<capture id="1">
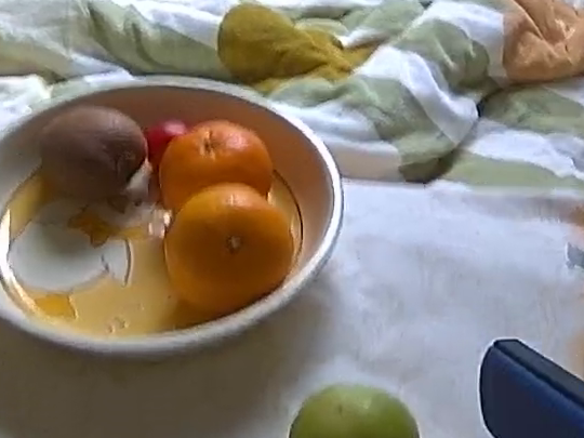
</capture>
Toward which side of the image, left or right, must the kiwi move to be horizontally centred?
Right.
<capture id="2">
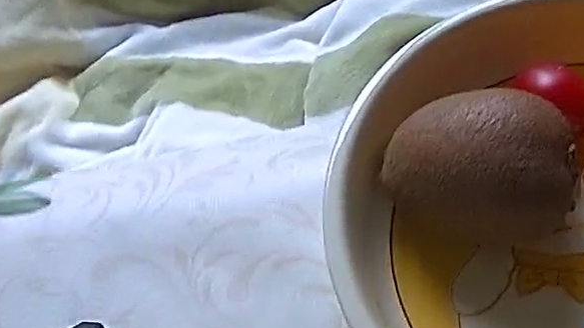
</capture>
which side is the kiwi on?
Right.
